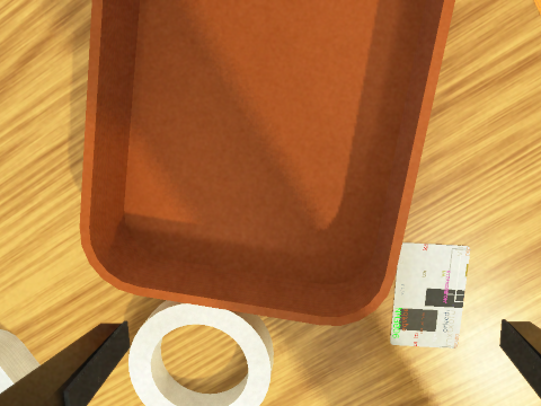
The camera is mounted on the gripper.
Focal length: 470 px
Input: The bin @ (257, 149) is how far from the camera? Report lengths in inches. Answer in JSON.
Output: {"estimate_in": 13.6}
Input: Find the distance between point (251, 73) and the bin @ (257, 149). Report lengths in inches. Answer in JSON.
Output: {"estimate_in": 2.1}
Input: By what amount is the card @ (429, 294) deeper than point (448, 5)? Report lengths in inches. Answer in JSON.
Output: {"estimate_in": 3.9}
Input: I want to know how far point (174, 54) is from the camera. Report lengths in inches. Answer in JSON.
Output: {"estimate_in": 13.2}
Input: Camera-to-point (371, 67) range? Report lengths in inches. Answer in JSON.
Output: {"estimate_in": 12.7}
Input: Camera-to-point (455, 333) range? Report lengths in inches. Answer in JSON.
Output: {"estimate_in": 14.3}
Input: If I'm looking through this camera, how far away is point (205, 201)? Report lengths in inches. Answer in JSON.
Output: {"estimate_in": 14.1}
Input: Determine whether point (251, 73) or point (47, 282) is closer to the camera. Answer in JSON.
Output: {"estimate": "point (251, 73)"}
